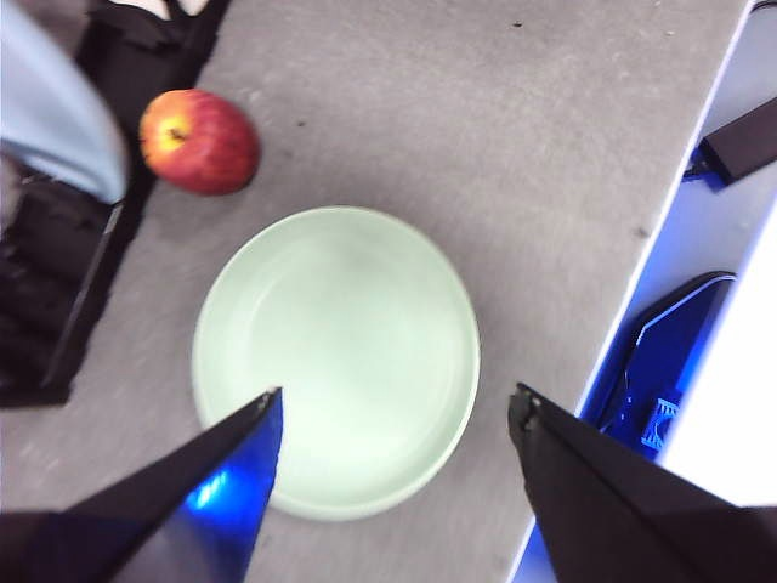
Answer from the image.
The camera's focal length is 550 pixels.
(1) Left or right of the gripper: the apple @ (198, 140)?
Solution: Left.
(2) How far laterally do the gripper fingers have to travel to be aligned with the plate @ (341, 309)?
Solution: 0.039 meters to the left.
(3) What distance is the apple @ (198, 140) from the camera at?
Solution: 0.358 meters.
(4) How far forward of the tool tip is the plate @ (341, 309), along the tool axis?
Solution: 0.238 meters.
